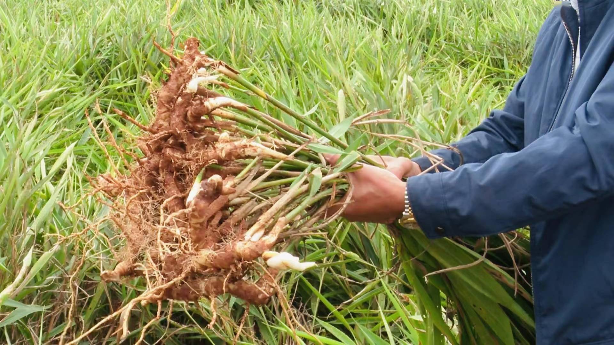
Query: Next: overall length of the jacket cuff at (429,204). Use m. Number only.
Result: 0.11
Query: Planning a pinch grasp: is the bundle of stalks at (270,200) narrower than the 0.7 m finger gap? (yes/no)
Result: yes
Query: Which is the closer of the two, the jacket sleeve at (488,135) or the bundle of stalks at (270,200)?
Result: bundle of stalks
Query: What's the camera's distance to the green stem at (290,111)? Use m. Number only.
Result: 1.61
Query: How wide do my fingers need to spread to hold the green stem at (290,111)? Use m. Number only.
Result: 0.01
